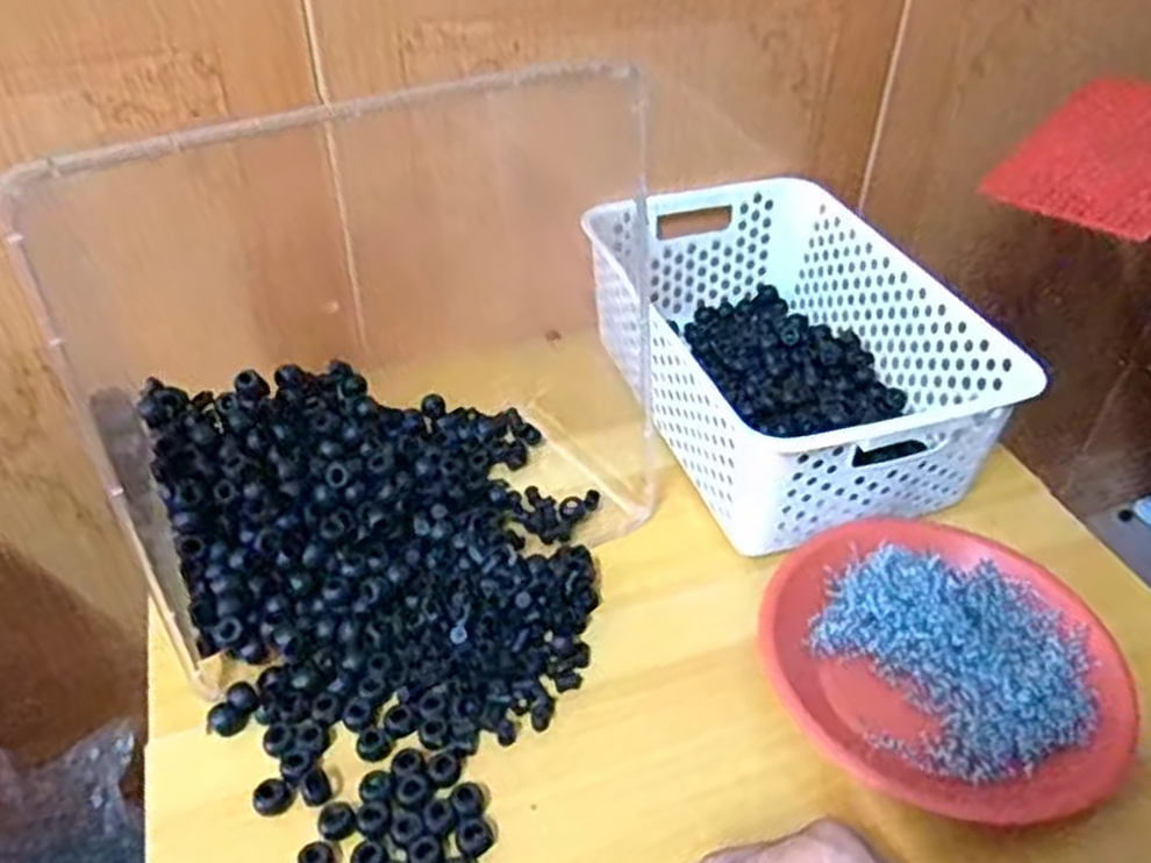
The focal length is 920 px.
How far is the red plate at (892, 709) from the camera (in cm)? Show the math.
Edge pixels: (766, 670), (1130, 670)
True size ≈ 20.5 cm
Size in pixels = 1130 − 766 = 364 px
Distance = focal length × true size / size in pixels = 920 × 20.5 / 364 = 51.8 cm
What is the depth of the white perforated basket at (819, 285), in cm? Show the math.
Edge pixels: (590, 208), (951, 505)
True size ≈ 34.3 cm
Size in pixels = √((951 − 590)² + (505 − 208)²) = 467 px
Distance = focal length × true size / size in pixels = 920 × 34.3 / 467 = 67.6 cm
